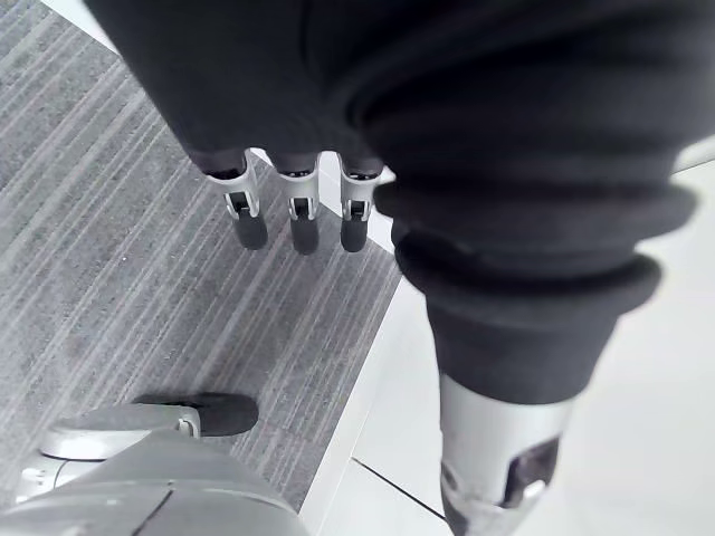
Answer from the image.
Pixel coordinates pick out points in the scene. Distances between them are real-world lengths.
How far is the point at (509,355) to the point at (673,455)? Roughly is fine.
29 cm
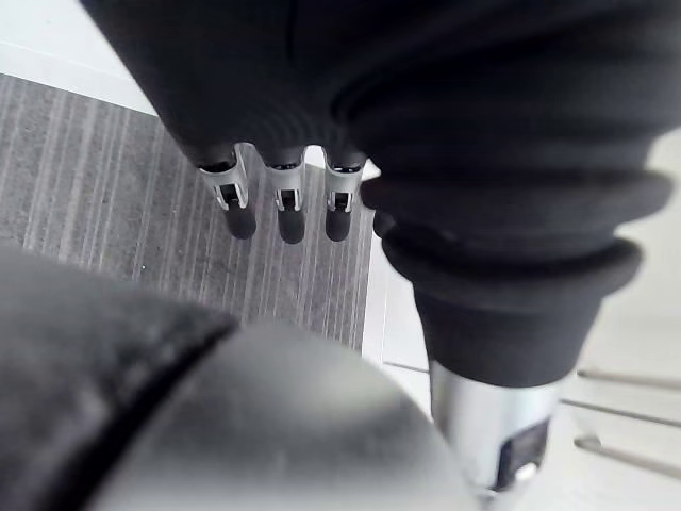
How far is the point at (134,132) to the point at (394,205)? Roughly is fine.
56 cm
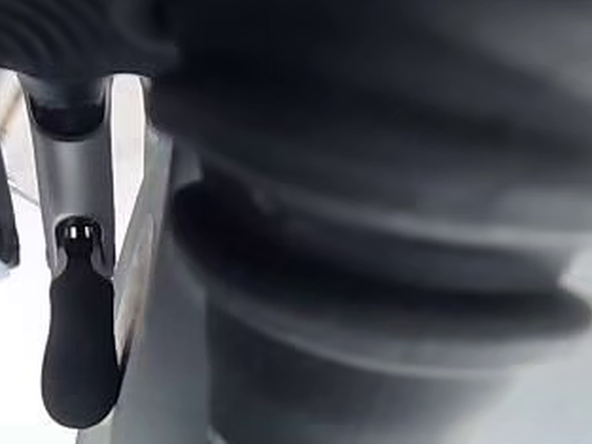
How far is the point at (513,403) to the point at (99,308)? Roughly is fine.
8 cm
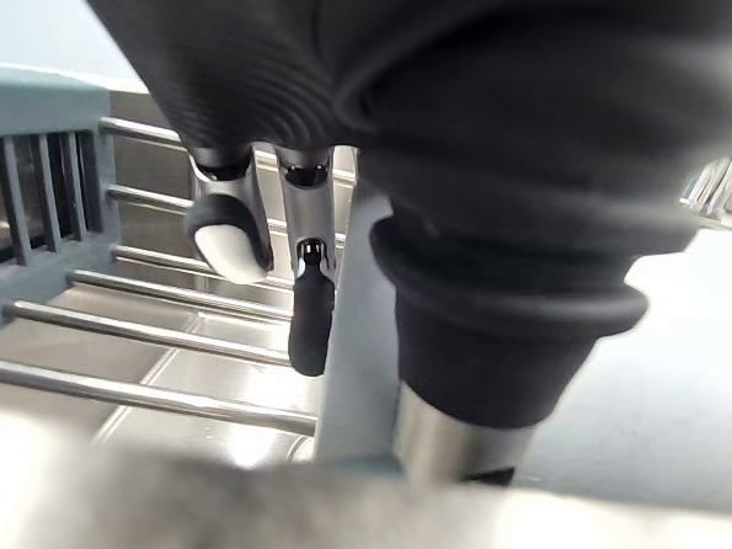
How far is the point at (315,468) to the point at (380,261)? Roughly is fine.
5 cm
